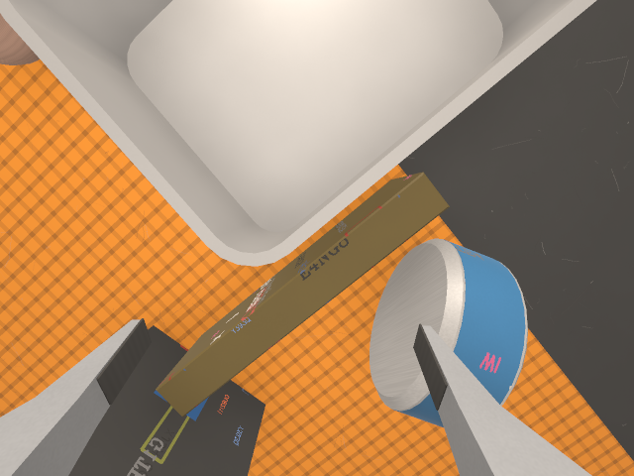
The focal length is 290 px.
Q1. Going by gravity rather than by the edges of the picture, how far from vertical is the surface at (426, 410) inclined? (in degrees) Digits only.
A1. 56

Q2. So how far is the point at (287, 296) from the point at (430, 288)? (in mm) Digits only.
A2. 63

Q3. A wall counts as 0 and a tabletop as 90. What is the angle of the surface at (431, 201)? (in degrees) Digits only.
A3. 90

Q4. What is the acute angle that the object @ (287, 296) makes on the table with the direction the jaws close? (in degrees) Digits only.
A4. 41

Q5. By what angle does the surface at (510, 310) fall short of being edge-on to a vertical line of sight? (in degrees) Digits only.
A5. 53

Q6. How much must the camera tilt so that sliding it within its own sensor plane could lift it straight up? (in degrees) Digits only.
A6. 82

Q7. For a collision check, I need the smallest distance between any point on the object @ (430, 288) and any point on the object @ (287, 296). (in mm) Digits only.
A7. 13

